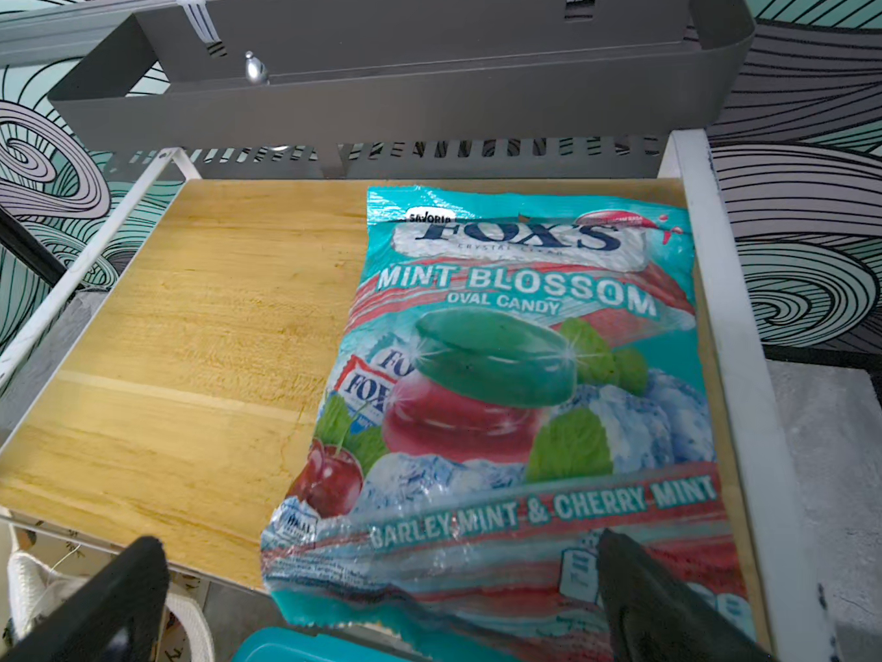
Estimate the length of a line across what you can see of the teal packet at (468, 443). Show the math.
True span ≈ 11.2 cm
Edge pixels: (313, 435), (715, 457)
Span in pixels = √((715 − 313)² + (457 − 435)²) = 403 px
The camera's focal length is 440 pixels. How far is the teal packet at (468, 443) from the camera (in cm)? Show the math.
Distance = focal length × true span / span in pixels = 440 × 11.2 / 403 = 12.2 cm
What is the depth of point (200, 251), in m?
0.25
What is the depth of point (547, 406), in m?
0.13
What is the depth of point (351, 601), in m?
0.12
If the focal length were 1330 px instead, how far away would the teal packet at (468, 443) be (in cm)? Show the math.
Distance = focal length × true span / span in pixels = 1330 × 11.2 / 403 = 37.0 cm
